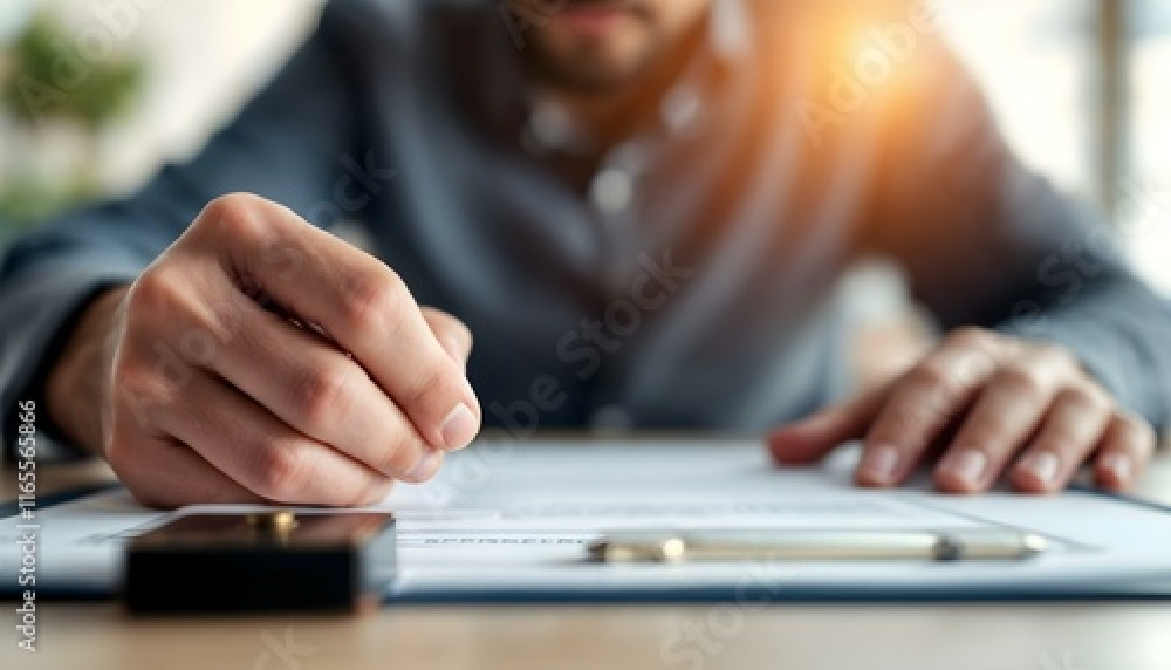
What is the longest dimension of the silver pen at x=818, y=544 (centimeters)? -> 13.5
